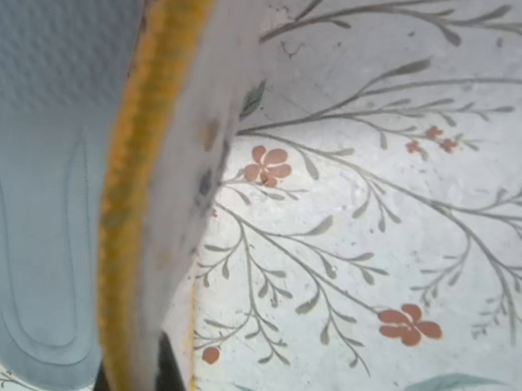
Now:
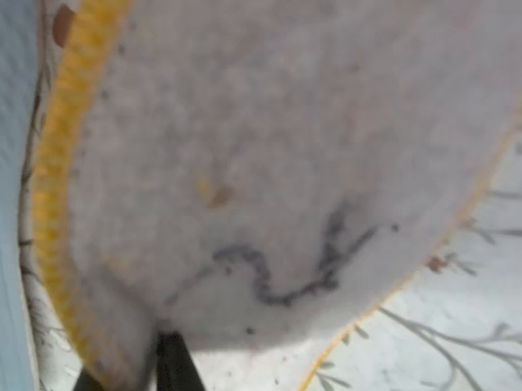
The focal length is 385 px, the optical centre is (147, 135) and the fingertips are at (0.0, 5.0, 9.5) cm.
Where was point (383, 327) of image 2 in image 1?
[411, 210]
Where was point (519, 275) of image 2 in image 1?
[509, 144]
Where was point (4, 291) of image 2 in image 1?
[87, 226]
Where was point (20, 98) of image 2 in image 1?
[124, 43]
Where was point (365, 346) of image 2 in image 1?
[398, 230]
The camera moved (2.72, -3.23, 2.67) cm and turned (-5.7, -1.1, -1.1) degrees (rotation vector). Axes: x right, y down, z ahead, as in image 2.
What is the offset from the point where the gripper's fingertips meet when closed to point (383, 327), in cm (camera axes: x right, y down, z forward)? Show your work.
In image 1: (411, 210)
Lens distortion: small
With the camera's turn undone = (411, 210) rotated by (5.7, 1.1, 1.1) degrees = (417, 177)
Shift in y = 177 - 327 = -150 px
Pixels from centre = 177 - 135 = 42 px
Depth = (focal length * move down - pixels from centre * move ahead) / shift = (385 * (-3.23) - 42 * 2.67) / (-150) = (-1243.55 - 112.14) / (-150) = -1355.69 / (-150) = 9.0 cm
Right of the camera ≈ 5.5 cm
Down from the camera ≈ 4.2 cm
Offset = (right, down, depth) - fingertips = (5.5, 4.2, 9.0) - (0.0, 5.0, 9.5) = (5.5, -0.8, -0.5) cm
Between the fingers? no
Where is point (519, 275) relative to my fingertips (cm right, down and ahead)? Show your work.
In image 1: (509, 144)
Lens distortion: small
With the camera's turn undone = (509, 144) rotated by (5.7, 1.1, 1.1) degrees = (524, 113)
Shift in y = 113 - 275 = -162 px
Pixels from centre = 113 - 135 = -22 px
Depth = (focal length * move down - pixels from centre * move ahead) / shift = (385 * (-3.23) - (-22) * 2.67) / (-162) = (-1243.55 - (-58.74)) / (-162) = -1184.81 / (-162) = 7.3 cm
Right of the camera ≈ 7.1 cm
Down from the camera ≈ 2.5 cm
Offset = (right, down, depth) - fingertips = (7.1, 2.5, 7.3) - (0.0, 5.0, 9.5) = (7.1, -2.5, -2.2) cm
Between the fingers? no
